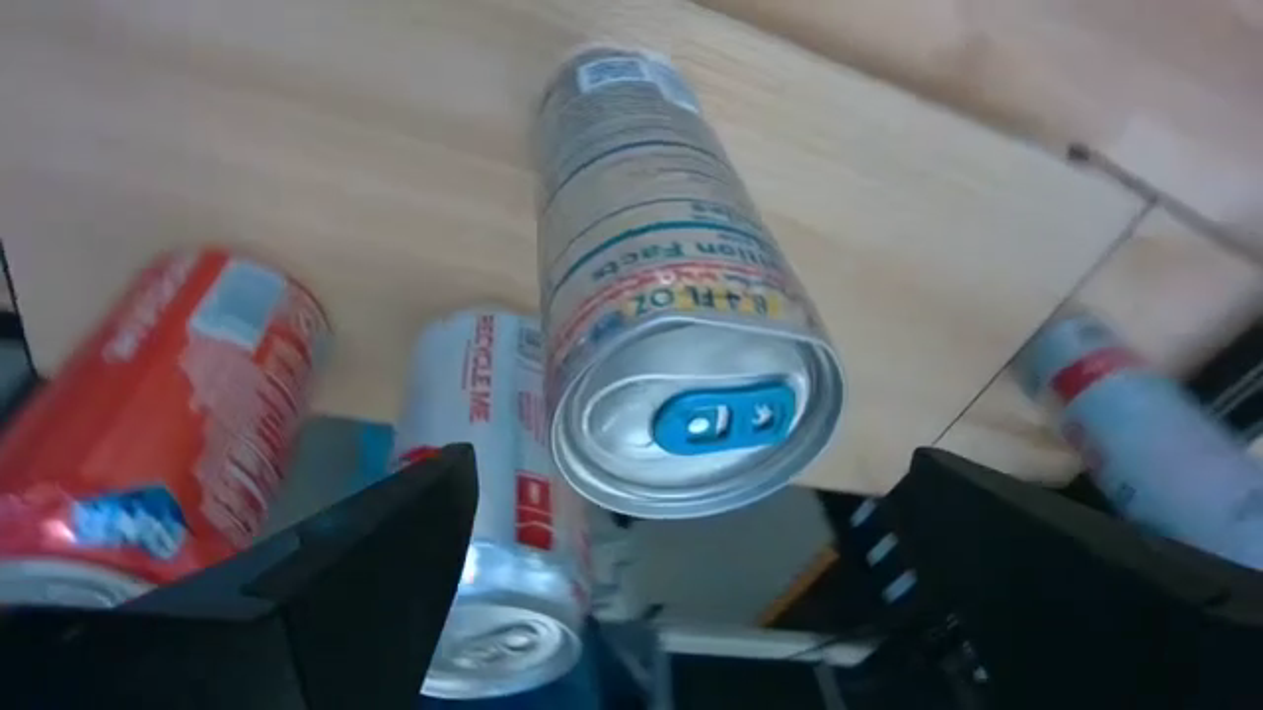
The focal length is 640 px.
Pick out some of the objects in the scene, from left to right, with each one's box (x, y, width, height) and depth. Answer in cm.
1. red soda can: [0, 248, 330, 359], 15.2 cm
2. silver soda can: [395, 310, 195, 388], 16.6 cm
3. silver soda can: [535, 47, 310, 472], 10.3 cm
4. silver soda can: [1014, 314, 249, 254], 29.3 cm

